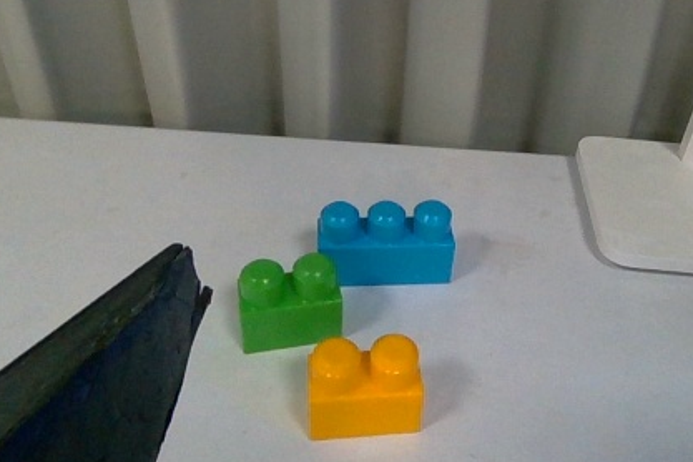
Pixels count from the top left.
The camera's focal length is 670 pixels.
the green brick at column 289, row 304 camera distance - 41.5 cm
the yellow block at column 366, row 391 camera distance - 36.7 cm
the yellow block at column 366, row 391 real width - 6.3 cm
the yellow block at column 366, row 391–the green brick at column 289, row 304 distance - 7.9 cm
